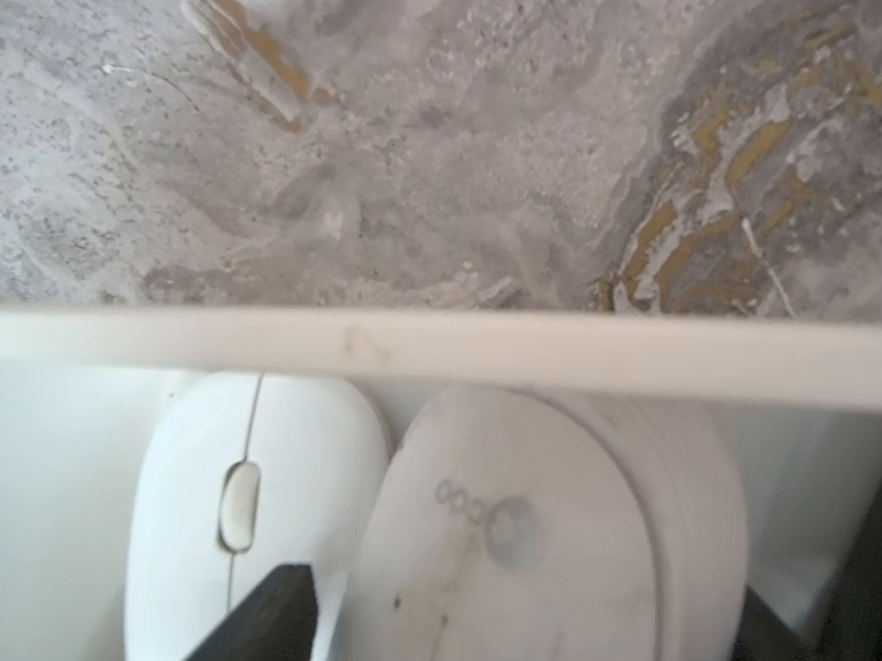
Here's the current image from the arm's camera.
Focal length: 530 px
> Depth estimate for the white mouse at 262,468, please. Measure in millimetres. Number only.
105
> Gripper needs to face the white mouse at 262,468. What's the shift across and up/down in millimetres?
49 to the left / 11 up
